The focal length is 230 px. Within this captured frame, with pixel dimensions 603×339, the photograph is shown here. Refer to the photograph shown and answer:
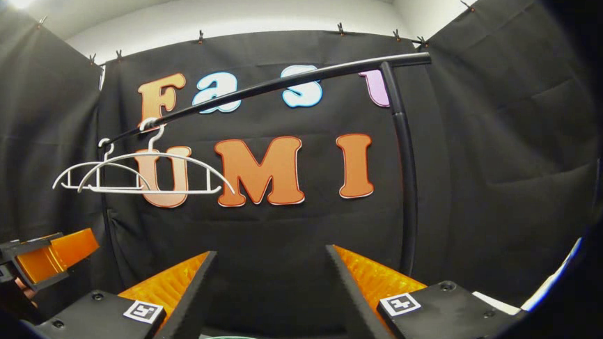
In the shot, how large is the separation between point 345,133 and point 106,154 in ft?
3.321

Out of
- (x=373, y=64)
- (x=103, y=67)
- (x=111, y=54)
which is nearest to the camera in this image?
(x=373, y=64)

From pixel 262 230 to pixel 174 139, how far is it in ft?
2.115

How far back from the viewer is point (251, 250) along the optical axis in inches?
37.28

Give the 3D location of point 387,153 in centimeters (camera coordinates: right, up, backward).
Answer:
(42.9, 8.3, -104.5)

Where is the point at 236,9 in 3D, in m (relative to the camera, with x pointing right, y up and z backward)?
(-0.537, 1.718, -1.519)

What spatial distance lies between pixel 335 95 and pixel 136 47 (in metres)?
1.866

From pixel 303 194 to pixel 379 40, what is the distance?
1.129 meters

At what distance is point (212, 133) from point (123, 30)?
2.012 meters

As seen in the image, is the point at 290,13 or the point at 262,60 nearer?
the point at 262,60

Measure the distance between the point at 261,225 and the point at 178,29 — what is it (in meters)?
2.055

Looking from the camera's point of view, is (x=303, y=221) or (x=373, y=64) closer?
(x=373, y=64)

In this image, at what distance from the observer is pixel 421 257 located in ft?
3.347

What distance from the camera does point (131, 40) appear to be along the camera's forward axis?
1.335 metres

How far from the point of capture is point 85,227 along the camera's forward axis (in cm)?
67.9

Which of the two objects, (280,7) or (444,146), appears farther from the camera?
(280,7)

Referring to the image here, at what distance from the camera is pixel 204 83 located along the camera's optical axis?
97.1 centimetres

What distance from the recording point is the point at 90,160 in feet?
2.506

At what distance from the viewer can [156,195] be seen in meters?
0.924

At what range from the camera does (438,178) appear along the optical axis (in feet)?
3.492

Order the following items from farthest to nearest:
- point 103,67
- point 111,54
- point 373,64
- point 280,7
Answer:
1. point 280,7
2. point 111,54
3. point 103,67
4. point 373,64

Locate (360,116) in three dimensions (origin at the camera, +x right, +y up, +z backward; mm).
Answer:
(295, 286, -1040)

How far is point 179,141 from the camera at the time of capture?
0.939 m
